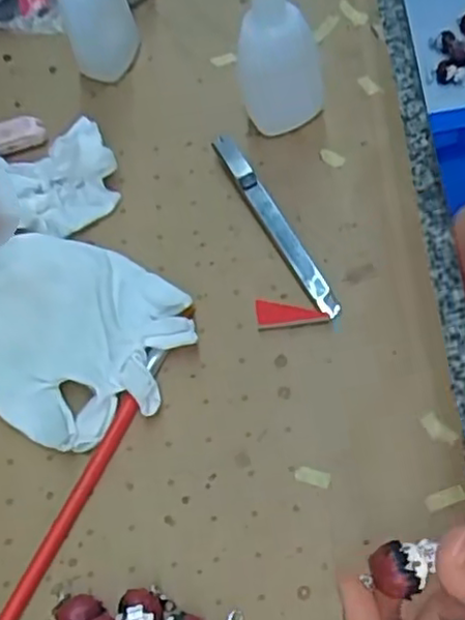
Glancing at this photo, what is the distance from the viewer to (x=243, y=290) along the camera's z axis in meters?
0.376

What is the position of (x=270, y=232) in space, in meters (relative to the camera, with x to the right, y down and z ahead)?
(0.023, -0.039, 0.389)

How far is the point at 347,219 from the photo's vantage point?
0.389m

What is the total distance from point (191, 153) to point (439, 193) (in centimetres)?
14.4

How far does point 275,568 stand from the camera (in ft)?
0.985

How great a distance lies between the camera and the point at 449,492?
0.305 metres

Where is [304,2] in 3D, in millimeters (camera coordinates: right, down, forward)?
(48, -179, 457)

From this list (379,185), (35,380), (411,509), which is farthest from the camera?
(379,185)

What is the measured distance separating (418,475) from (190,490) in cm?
11.2

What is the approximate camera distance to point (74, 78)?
0.475 meters

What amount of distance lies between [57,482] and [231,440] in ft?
0.288

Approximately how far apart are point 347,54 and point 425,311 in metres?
0.175

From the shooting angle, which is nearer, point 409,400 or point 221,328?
point 409,400

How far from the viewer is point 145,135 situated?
43.8 cm

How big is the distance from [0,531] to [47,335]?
101 millimetres

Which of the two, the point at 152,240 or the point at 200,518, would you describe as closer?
the point at 200,518

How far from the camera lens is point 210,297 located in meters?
0.379

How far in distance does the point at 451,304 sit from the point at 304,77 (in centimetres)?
14.6

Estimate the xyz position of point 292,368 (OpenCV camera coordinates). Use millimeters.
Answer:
(31, 31, 349)

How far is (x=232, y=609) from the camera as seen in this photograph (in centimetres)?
29.5

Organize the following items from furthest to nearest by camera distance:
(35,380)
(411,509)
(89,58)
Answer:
(89,58)
(35,380)
(411,509)

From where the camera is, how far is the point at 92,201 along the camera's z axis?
415 mm
